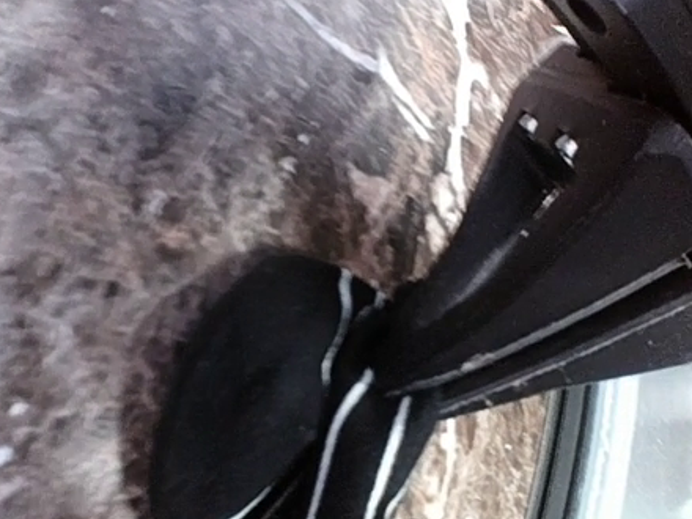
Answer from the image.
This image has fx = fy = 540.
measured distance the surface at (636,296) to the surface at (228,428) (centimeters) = 8
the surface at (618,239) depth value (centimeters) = 7
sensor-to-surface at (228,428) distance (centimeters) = 9
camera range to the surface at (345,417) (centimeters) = 10
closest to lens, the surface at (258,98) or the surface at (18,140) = surface at (18,140)
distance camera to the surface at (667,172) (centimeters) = 7
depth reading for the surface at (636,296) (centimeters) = 8
